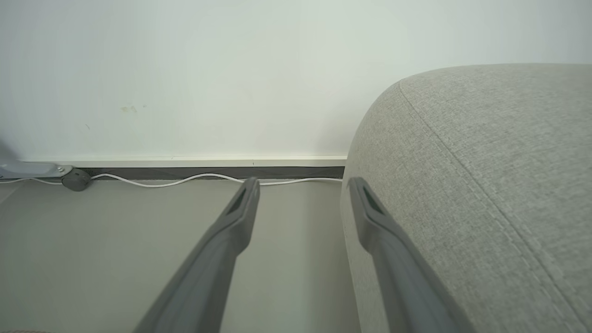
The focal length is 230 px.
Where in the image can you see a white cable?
(186, 179)

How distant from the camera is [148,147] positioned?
1.790ft

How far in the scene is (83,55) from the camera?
40.2 cm

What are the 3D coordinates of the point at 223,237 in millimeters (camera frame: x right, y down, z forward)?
(-25, 25, 78)

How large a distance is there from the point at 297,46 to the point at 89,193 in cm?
61.5

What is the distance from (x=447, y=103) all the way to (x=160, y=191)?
59.9 centimetres

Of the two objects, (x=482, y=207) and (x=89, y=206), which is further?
(x=89, y=206)

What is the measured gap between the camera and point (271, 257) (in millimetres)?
412

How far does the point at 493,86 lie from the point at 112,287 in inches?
23.56

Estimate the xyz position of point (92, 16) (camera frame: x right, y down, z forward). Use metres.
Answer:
(-0.339, -0.245, 0.360)

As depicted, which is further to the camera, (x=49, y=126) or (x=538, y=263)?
(x=49, y=126)

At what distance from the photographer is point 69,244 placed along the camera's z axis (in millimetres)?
450

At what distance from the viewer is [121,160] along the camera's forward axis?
0.563 m

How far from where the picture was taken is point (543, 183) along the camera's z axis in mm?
114

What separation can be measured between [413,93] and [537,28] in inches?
14.26

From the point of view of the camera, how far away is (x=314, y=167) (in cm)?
55.9

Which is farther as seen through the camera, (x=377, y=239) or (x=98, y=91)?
(x=98, y=91)

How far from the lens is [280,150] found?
538 millimetres

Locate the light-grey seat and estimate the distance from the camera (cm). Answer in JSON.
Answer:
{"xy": [486, 185], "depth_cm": 12.9}
